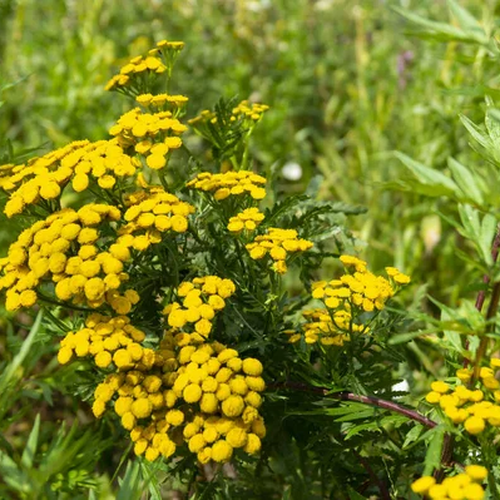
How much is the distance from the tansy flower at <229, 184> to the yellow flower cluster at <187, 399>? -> 12.0 cm
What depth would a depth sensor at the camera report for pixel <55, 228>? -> 48.5 cm
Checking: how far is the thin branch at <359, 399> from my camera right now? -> 50.5 cm
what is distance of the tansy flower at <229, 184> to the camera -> 52.7 cm
